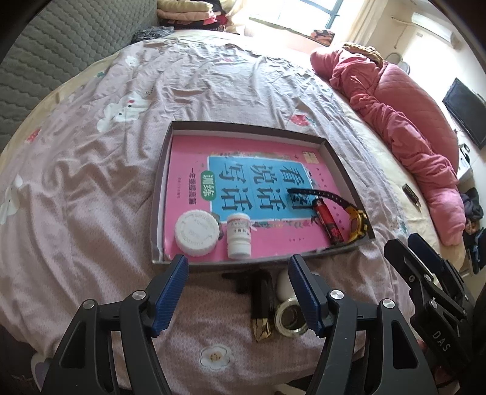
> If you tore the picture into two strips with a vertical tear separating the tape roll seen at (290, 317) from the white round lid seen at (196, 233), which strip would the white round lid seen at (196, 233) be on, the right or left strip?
Left
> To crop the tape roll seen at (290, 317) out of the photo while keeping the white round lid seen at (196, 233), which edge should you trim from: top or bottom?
Bottom
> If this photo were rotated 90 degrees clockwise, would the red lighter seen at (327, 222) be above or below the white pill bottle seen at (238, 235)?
Below
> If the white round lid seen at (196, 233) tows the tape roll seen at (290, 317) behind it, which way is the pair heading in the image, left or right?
Left
